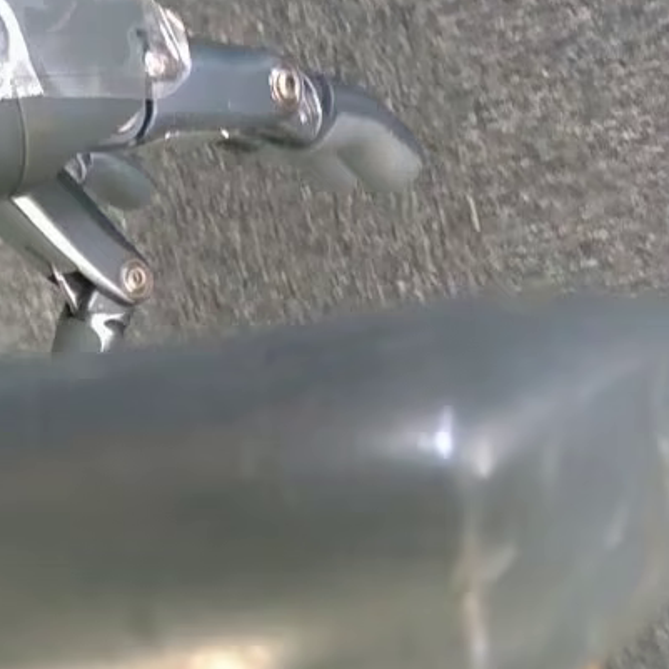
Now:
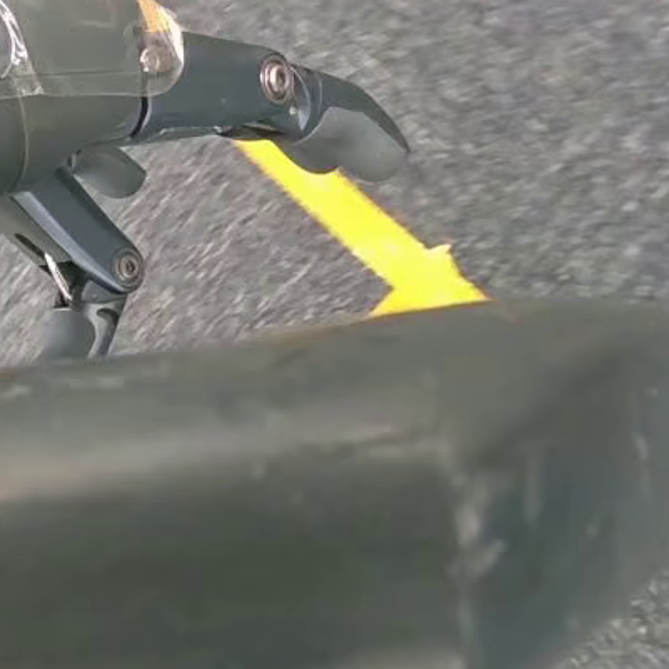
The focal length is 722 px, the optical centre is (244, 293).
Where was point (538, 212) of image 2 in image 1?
[633, 171]
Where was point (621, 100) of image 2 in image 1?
out of view
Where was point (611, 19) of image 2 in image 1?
out of view
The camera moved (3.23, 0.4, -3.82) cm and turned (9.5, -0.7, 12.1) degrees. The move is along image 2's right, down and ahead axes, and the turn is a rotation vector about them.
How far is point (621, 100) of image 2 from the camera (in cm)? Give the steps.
In image 1: out of view, so can't triangulate
Estimated depth ≈ 45.9 cm
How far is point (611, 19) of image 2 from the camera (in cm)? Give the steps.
In image 1: out of view, so can't triangulate
Estimated depth ≈ 45.9 cm
